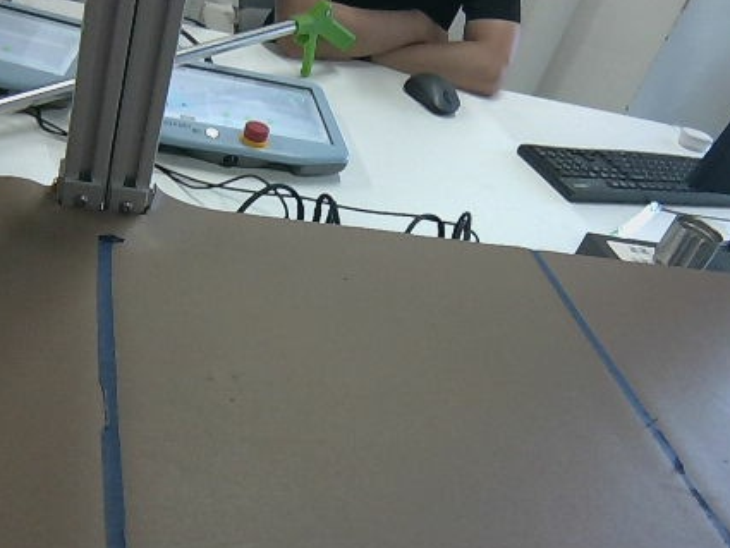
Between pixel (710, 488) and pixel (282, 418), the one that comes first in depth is pixel (282, 418).
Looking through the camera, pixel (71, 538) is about 0.38 m away.
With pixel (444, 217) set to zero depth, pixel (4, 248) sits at -0.47 m.
